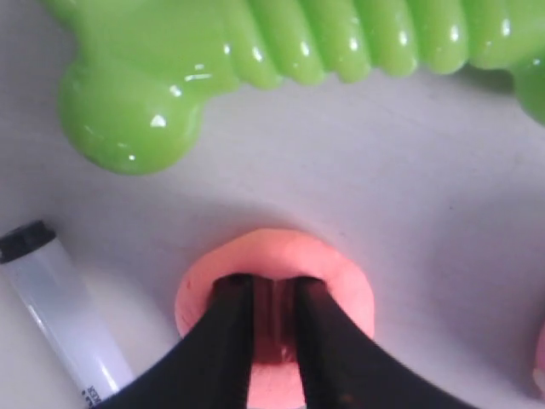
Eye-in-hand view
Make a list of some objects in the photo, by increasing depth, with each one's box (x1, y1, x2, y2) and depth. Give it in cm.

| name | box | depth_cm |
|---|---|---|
| green bone toy | [42, 0, 545, 174] | 8.6 |
| pink object | [175, 229, 375, 409] | 11.0 |
| white marker | [0, 222, 134, 407] | 11.4 |
| pink object | [533, 326, 545, 399] | 12.1 |

